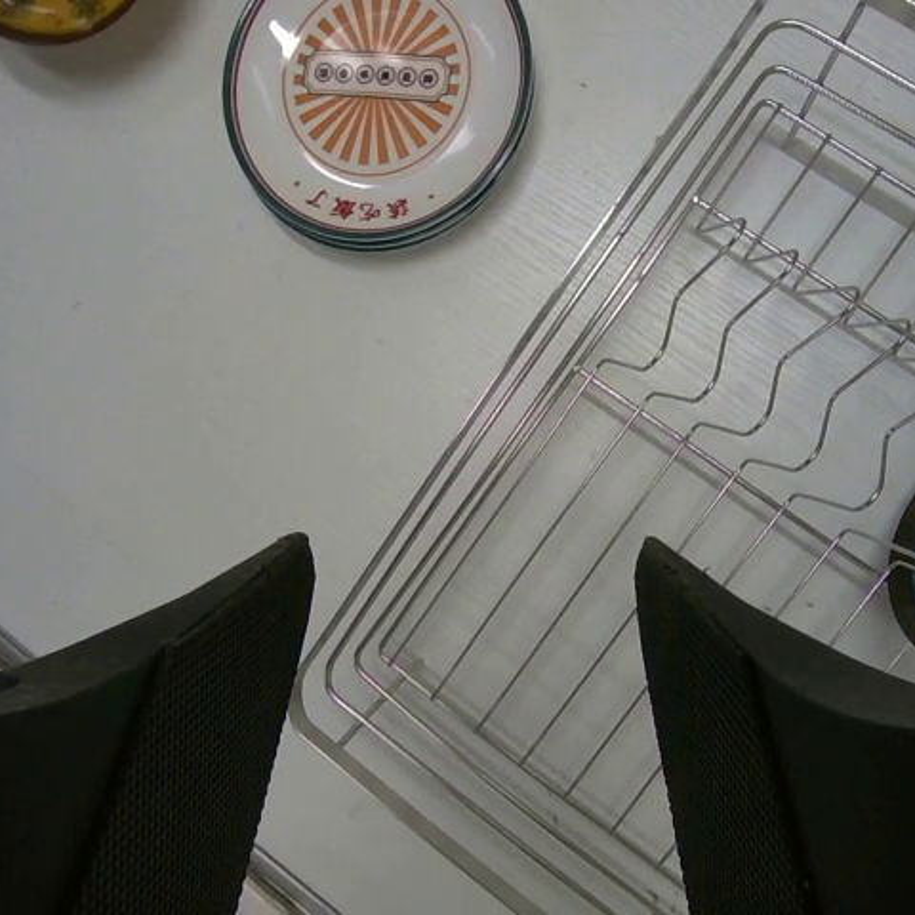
Along the gripper's pointing direction, how far is the fingertip plane from the rack at pixel <849, 271>? -> 0.256 metres forward.
Is the gripper to the left of the rack at pixel <849, 271> in the image? Yes or no? -> Yes.
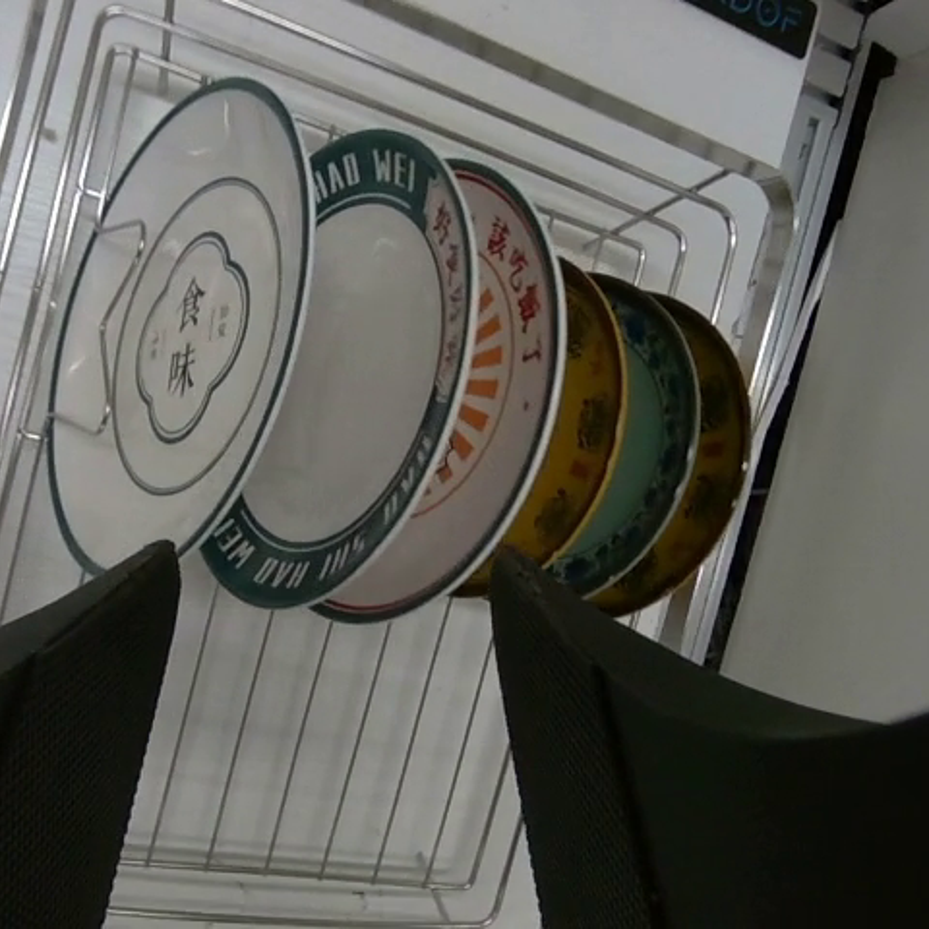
Along the gripper's pointing direction, how far is the fingertip plane from the yellow plate at pixel <719, 473>? -> 0.105 metres forward.
Is the gripper to the left of the lettered-rim plate at pixel <279, 353> in the image? Yes or no? -> No.
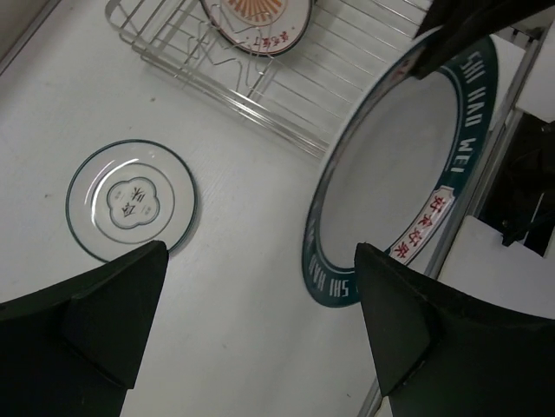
Along the gripper's pointing direction, how far is the fingertip plane from the lettered plate at pixel <132, 195>? -> 0.240 metres forward.
Is the gripper to the left of the dish rack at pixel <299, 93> in the image? Yes or no? -> Yes.
